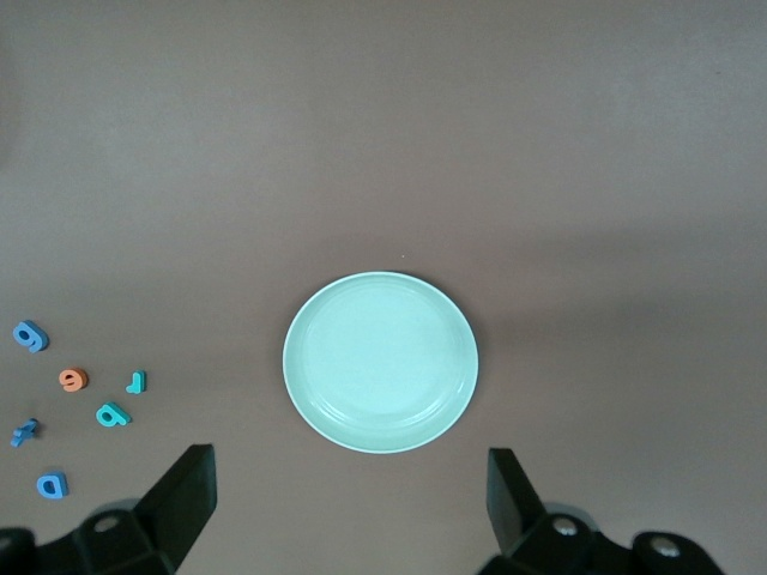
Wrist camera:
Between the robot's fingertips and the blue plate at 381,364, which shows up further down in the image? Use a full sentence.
In the image, the robot's fingertips appear further down.
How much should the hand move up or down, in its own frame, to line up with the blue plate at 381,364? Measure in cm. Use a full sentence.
The up/down offset of the blue plate at 381,364 from the tool axis, in the gripper's frame, is 5.8 cm down.
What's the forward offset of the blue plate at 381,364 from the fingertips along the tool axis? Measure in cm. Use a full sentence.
Counting only the direction the gripper points, the blue plate at 381,364 is ahead of the jaw tips by 32.5 cm.
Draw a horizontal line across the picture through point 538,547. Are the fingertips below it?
No.
